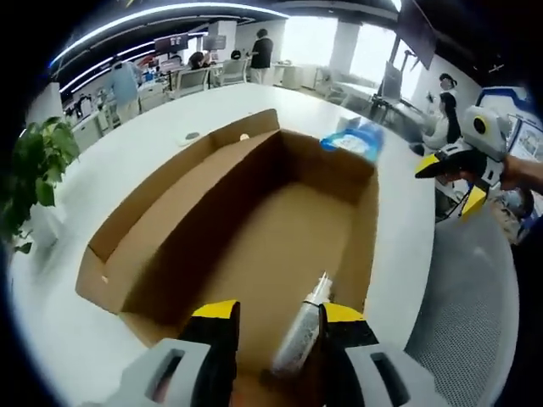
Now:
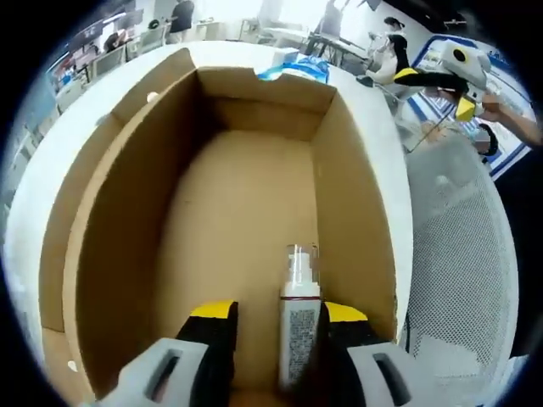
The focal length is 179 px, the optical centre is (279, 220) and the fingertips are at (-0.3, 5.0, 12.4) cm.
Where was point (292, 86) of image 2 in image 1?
[344, 159]
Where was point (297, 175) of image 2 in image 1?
[339, 228]
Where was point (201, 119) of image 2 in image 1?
[277, 167]
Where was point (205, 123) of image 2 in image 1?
[280, 171]
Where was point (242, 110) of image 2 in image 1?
[308, 168]
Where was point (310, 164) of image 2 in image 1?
[350, 222]
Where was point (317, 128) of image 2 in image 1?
[361, 195]
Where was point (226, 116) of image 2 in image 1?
[297, 169]
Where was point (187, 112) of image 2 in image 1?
[269, 160]
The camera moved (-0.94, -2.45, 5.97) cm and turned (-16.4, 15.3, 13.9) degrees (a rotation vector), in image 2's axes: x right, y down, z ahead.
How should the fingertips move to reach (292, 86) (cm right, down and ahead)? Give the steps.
Match in image 1: (344, 159)
Lens distortion: too large to triangulate
Estimated depth: about 14.6 cm
Right of the camera: about 1.3 cm
Down from the camera: about -13.7 cm
Offset = (right, down, depth) - fingertips = (1.3, -13.7, 14.6) - (-0.3, 5.0, 12.4) = (1.6, -18.7, 2.2) cm
Between the fingers? no
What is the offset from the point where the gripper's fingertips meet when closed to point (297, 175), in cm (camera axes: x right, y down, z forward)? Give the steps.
Match in image 1: (339, 228)
Lens distortion: too large to triangulate
Estimated depth: about 19.7 cm
Right of the camera = (x - centre x) * depth / focal length = (297 - 279) * 19.7 / 179 = 2.0 cm
Down from the camera = (y - centre y) * depth / focal length = (175 - 220) * 19.7 / 179 = -5.0 cm
Offset = (right, down, depth) - fingertips = (2.0, -5.0, 19.7) - (-0.3, 5.0, 12.4) = (2.3, -10.0, 7.3) cm
Between the fingers? no
